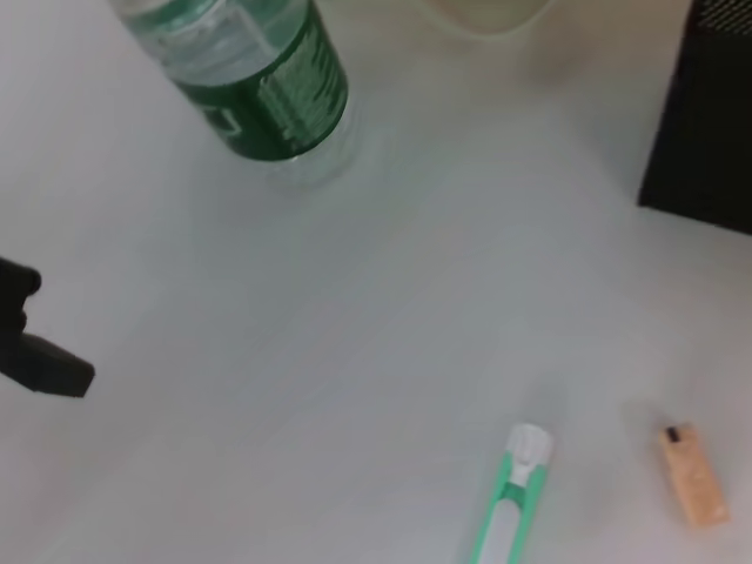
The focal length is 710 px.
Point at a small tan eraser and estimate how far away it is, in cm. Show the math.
Position in the image: (692, 476)
Endpoints: (671, 485), (711, 467)
Span in the image = √((711 − 671)² + (485 − 467)²) = 44 px
Real span ≈ 1.3 cm
Distance from the camera = focal length × real span / span in the image = 710 × 1.3 / 44 = 21.0 cm
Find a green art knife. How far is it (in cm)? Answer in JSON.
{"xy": [510, 507], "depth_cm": 24.0}
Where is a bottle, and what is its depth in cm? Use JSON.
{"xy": [264, 82], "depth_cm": 24.3}
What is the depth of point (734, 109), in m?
0.202
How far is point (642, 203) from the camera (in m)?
0.276
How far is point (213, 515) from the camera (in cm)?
27.2
